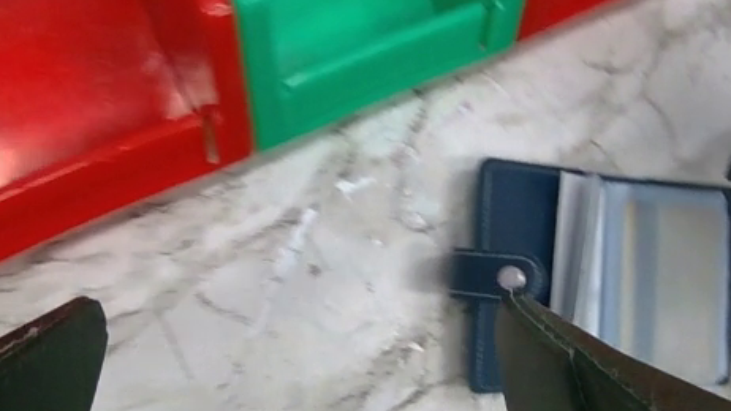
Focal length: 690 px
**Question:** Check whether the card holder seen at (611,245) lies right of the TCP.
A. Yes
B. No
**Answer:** A. Yes

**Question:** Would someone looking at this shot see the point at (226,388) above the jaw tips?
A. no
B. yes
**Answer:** A. no

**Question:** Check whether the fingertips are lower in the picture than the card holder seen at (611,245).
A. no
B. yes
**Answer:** B. yes

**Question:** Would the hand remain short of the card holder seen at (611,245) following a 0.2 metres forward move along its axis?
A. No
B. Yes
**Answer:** A. No

